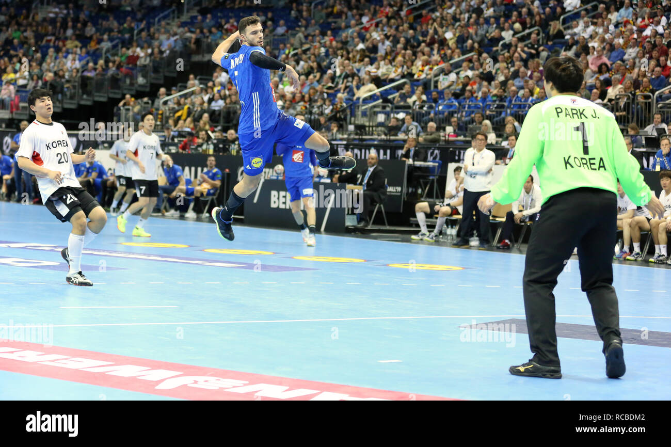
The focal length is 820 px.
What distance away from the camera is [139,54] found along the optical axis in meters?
34.1

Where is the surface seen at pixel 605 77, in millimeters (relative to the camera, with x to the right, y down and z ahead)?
(6395, -3451, 19297)

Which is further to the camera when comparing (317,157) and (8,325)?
(317,157)

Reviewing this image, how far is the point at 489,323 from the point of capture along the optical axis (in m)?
7.30

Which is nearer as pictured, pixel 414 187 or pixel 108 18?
pixel 414 187

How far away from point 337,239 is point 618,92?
23.9 feet

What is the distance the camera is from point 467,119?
20.4 metres

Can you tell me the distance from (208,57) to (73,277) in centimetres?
2491

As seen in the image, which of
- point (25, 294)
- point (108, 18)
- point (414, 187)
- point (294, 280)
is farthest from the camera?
point (108, 18)

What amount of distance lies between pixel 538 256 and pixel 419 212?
1249 centimetres

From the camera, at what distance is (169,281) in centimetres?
959

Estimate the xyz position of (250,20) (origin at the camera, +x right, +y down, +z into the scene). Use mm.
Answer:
(-1017, -2411, 9703)

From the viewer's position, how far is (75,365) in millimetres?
5164

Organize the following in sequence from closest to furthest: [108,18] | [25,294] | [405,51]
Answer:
[25,294]
[405,51]
[108,18]

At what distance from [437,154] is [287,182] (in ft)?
17.7

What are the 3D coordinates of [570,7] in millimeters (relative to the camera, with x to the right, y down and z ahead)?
(6934, -6371, 24047)

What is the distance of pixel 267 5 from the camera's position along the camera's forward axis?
35.3 m

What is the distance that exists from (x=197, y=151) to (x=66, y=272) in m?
12.9

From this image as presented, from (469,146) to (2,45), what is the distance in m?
29.1

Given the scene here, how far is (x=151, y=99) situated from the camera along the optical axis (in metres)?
31.8

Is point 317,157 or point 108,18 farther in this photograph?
point 108,18

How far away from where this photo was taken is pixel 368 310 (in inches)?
312

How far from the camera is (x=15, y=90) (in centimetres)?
3394
